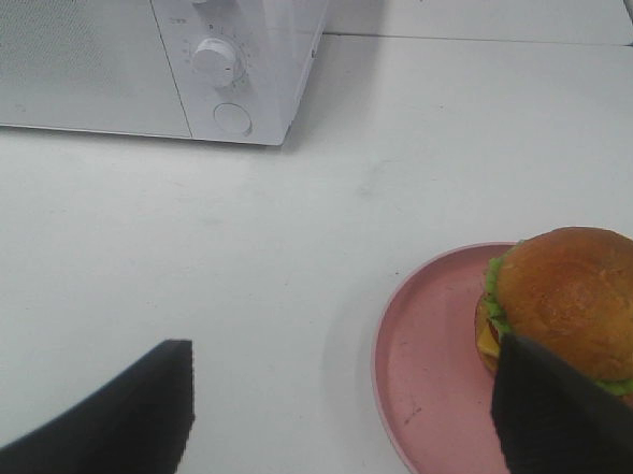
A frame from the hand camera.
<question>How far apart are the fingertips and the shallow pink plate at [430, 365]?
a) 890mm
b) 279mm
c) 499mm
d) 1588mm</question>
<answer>b</answer>
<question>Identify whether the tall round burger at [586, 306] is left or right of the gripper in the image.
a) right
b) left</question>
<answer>a</answer>
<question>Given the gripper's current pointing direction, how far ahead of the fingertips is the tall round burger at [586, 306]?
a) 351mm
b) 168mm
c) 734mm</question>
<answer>b</answer>
